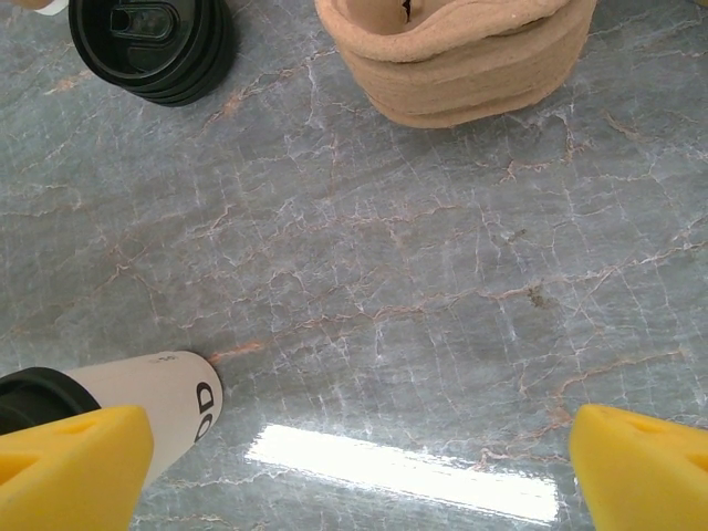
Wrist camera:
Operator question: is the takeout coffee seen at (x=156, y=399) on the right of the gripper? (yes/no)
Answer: No
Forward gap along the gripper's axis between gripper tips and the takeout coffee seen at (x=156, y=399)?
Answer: 10.8 cm
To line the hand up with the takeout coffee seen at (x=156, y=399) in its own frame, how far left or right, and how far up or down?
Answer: Left by 11.0 cm, then down by 9.7 cm
